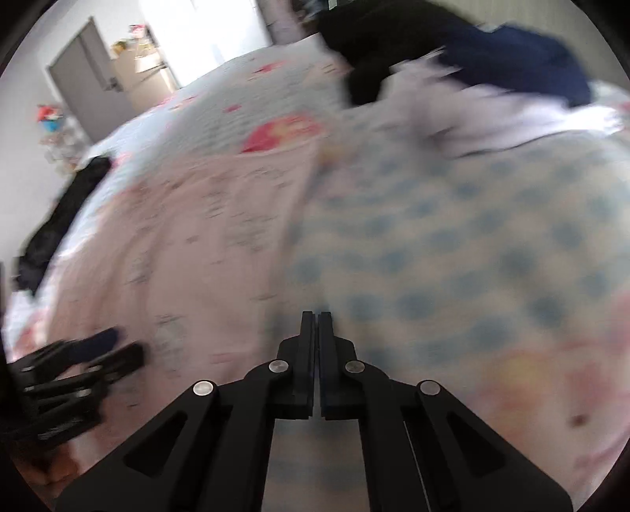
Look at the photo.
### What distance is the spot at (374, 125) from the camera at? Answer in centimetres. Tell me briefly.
The z-distance from the camera to the spot at (374, 125) is 20.7 centimetres.

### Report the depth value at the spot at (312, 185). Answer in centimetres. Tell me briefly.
The spot at (312, 185) has a depth from the camera of 18.3 centimetres.

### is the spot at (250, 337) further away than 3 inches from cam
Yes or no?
Yes.

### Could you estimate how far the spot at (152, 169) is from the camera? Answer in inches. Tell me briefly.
From the lens, the spot at (152, 169) is about 14.7 inches away.

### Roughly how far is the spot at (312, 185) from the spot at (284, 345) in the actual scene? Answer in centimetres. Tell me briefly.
The distance separating the spot at (312, 185) and the spot at (284, 345) is roughly 12.7 centimetres.

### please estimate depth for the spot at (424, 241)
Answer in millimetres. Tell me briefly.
Along the camera's viewing axis, the spot at (424, 241) is 124 millimetres out.

